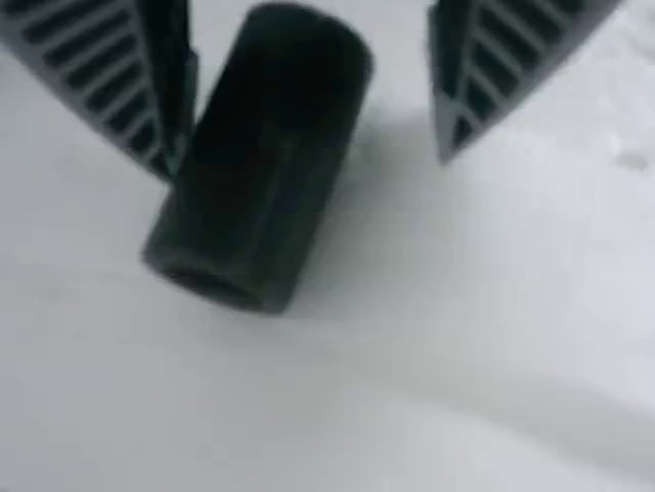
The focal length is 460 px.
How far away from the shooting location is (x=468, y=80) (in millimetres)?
77

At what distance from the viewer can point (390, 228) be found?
124 mm

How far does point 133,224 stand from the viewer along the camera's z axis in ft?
0.418

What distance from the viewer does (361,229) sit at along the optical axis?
124 mm

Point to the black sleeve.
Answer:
(257,165)

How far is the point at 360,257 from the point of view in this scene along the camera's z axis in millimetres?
126

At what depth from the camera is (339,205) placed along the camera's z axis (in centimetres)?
12.3

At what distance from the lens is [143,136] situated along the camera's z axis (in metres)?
0.098
